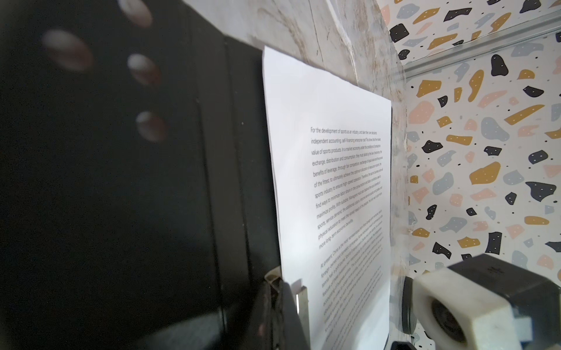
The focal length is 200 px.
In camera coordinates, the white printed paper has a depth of 15 centimeters.
